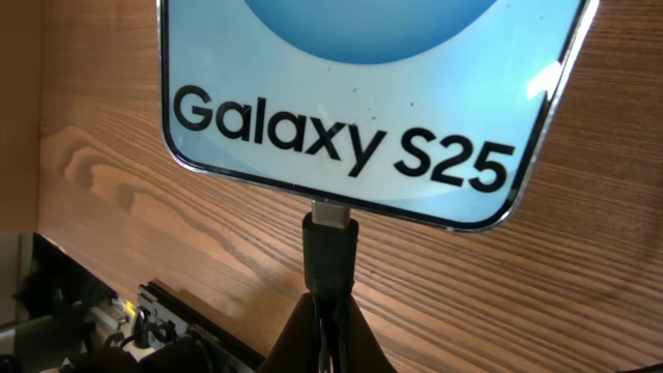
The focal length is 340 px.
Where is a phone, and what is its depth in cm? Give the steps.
Position in the image: (369, 105)
Edge pixels: (163, 115), (552, 115)
Apparent size = 552 - 163 = 389 px
True size ≈ 7.0 cm
Depth = focal length · true size / apparent size = 340 · 7.0 / 389 = 6.1 cm
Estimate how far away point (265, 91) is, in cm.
6.1
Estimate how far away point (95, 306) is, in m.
2.172
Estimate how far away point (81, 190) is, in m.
0.577
